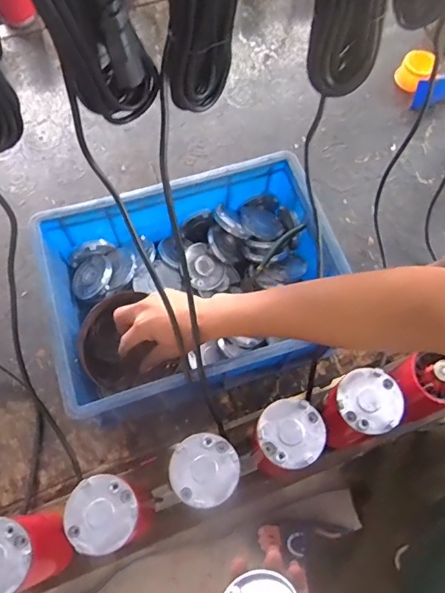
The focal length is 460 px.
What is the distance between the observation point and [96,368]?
26.22 inches

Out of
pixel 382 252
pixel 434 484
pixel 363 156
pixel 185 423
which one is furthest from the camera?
pixel 363 156

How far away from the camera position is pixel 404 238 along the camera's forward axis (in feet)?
2.699

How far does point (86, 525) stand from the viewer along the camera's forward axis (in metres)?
0.477

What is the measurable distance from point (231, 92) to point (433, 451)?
2.495 ft

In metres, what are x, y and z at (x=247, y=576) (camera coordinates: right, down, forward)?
(0.022, 0.250, 0.407)

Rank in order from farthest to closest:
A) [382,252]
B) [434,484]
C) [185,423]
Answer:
[382,252] → [185,423] → [434,484]

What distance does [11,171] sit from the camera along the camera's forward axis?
2.830ft

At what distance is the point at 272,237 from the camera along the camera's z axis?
0.723 m

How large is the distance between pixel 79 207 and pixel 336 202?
18.38 inches

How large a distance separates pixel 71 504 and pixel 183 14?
0.484 m

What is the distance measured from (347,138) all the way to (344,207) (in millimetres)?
169

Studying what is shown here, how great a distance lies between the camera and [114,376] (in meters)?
0.660

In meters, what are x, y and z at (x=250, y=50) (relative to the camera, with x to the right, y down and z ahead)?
(0.061, -0.542, 1.005)

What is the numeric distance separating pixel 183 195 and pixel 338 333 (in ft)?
1.149

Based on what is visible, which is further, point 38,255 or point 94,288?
point 94,288

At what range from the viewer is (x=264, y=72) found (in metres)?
0.976

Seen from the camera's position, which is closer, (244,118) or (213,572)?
(244,118)

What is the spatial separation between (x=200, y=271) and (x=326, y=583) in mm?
582

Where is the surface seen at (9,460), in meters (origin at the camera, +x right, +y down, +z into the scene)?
(-0.311, 0.241, 0.668)

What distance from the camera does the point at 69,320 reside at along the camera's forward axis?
2.172 feet

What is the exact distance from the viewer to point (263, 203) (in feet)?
2.519

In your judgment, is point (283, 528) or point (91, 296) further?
point (283, 528)
